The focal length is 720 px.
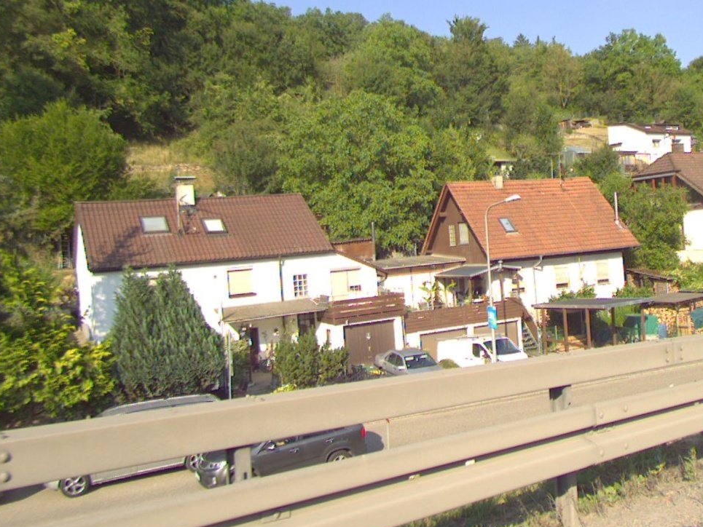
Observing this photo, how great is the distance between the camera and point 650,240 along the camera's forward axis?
44.5 meters

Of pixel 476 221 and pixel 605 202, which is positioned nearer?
pixel 476 221

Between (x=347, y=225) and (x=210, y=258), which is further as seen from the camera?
(x=347, y=225)

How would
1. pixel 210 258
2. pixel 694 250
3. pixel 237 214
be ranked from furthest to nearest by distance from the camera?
1. pixel 694 250
2. pixel 237 214
3. pixel 210 258

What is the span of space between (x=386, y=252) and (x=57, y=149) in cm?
1957

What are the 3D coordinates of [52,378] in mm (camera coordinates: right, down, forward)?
(-8452, 3140, 21717)

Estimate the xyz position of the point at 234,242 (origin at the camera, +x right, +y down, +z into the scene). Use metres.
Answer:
(-5.37, -0.95, 34.25)

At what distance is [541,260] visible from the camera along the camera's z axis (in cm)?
4029

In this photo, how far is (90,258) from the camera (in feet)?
103

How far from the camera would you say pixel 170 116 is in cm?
6775

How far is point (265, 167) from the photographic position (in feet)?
156

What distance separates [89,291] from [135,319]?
9.89 meters

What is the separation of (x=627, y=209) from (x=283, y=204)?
2239 centimetres

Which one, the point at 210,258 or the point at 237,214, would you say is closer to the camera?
the point at 210,258

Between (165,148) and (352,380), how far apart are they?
42290mm

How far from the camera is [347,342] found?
2703 cm

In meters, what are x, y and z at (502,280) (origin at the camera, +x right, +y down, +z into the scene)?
(8.19, 0.90, 38.51)

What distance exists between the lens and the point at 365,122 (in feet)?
155

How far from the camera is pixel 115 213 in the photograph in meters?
34.2

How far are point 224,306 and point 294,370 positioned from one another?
319 inches

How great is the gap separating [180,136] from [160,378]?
4605 centimetres

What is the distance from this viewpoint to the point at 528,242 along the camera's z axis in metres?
39.4

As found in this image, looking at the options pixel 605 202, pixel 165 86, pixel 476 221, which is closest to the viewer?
pixel 476 221
